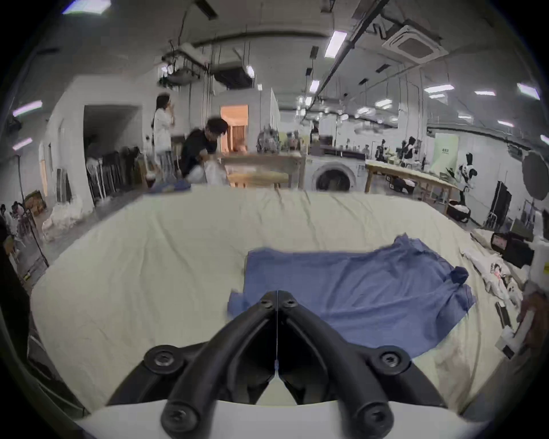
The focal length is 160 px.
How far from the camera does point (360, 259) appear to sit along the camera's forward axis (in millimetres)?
365

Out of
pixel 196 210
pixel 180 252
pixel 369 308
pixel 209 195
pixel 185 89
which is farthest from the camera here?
pixel 185 89

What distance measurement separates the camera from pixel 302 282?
1.032 feet

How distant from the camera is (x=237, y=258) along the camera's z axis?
35.8 cm

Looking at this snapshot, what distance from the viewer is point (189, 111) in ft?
15.045

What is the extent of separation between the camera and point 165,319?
20.5 centimetres

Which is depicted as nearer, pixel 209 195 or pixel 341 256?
pixel 341 256

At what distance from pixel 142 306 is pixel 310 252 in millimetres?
394

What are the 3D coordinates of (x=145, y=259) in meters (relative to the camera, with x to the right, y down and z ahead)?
(-0.311, 0.096, 0.306)

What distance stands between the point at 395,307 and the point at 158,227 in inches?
25.85

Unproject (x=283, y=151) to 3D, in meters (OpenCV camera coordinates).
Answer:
(0.082, -0.668, 1.507)

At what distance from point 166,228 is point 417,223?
99.8 cm

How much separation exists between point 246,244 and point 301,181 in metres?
1.271

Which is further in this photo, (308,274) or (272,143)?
(272,143)

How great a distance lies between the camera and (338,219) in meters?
0.554

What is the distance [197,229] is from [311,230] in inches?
13.34

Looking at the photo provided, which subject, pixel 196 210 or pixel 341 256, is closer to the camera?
pixel 341 256

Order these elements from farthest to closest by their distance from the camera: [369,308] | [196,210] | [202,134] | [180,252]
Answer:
[202,134] > [196,210] > [180,252] > [369,308]

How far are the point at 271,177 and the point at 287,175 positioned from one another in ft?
0.558

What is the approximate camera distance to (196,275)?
300 mm

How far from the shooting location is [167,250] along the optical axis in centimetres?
34.6

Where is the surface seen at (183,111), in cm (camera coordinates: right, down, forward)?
(-338.6, -401.2, 455.3)

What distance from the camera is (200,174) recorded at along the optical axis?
4.926 ft
